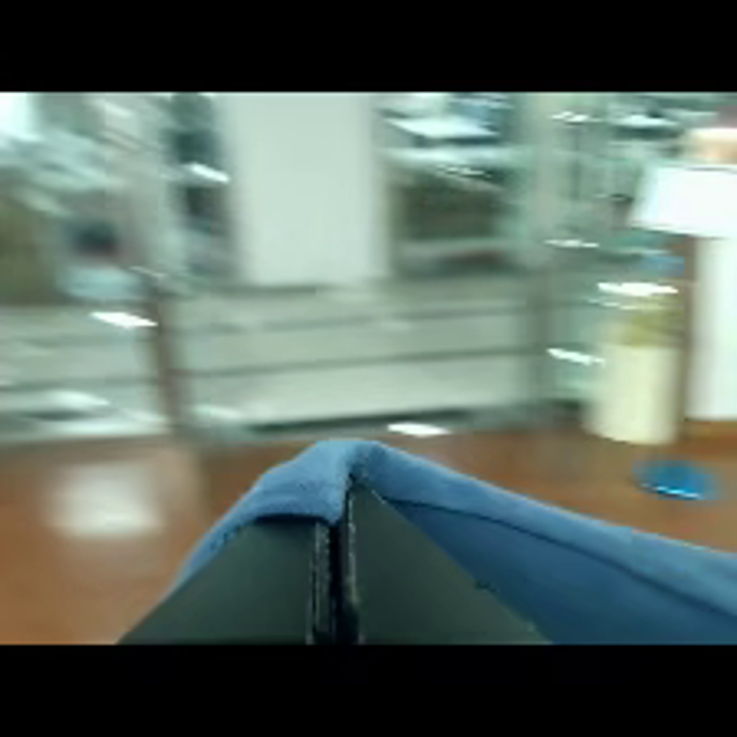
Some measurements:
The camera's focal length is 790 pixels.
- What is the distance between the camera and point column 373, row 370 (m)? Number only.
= 1.75
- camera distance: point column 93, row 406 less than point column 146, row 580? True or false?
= false
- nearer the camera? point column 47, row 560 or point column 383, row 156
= point column 47, row 560
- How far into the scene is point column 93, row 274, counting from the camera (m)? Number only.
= 1.60
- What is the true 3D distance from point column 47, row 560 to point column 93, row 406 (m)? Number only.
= 0.52
